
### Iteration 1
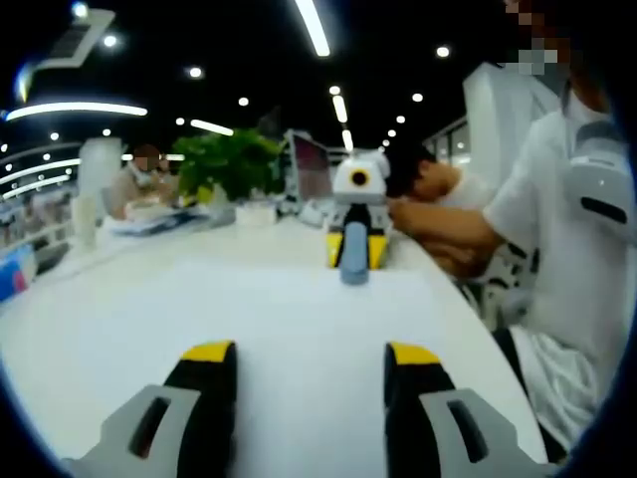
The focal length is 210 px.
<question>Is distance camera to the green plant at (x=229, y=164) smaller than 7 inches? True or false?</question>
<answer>False</answer>

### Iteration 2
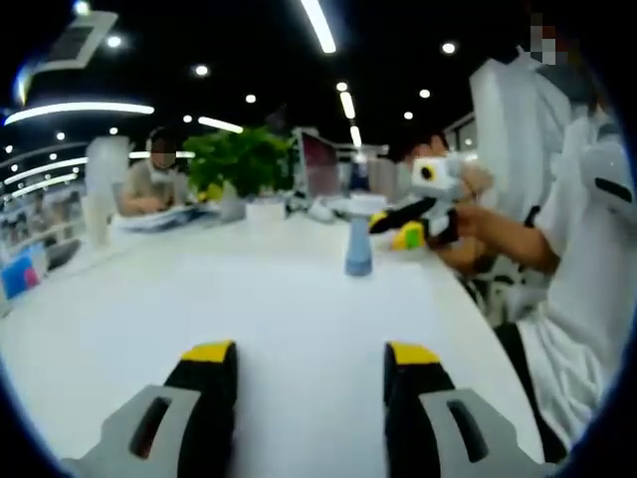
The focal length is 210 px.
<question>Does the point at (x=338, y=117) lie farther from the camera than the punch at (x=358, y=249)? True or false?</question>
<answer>True</answer>
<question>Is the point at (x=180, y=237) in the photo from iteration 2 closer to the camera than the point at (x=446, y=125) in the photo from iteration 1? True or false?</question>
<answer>True</answer>
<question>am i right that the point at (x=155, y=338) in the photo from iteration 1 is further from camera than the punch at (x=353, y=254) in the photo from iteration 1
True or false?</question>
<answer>False</answer>

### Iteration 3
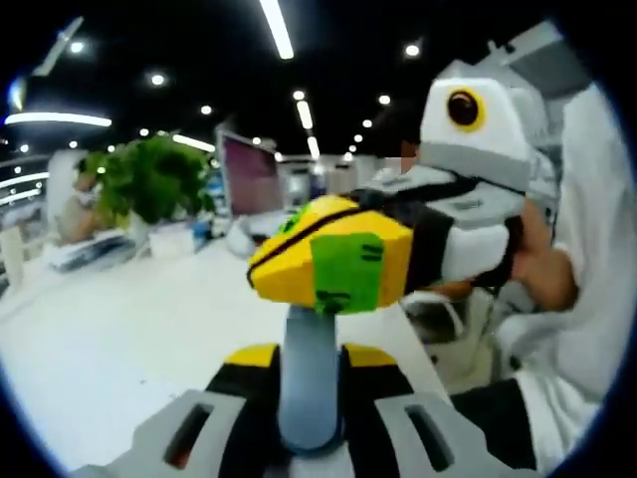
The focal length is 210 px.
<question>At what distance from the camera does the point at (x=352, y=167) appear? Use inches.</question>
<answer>214.7 inches</answer>
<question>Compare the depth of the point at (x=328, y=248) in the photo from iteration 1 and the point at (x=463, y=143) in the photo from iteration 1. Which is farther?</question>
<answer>The point at (x=463, y=143) in the photo from iteration 1</answer>
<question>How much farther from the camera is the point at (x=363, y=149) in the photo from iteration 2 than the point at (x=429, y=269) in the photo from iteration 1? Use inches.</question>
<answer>196.3 inches</answer>
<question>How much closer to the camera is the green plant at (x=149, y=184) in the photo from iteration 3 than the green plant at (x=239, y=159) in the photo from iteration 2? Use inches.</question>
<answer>6.4 inches</answer>
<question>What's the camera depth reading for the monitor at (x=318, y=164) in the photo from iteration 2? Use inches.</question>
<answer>26.7 inches</answer>
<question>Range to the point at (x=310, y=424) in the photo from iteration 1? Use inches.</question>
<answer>2.8 inches</answer>
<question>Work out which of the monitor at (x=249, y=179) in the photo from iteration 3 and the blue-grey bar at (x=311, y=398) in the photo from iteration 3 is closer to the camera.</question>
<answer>The blue-grey bar</answer>
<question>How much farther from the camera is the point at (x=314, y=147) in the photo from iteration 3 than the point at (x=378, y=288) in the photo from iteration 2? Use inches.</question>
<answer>198.2 inches</answer>
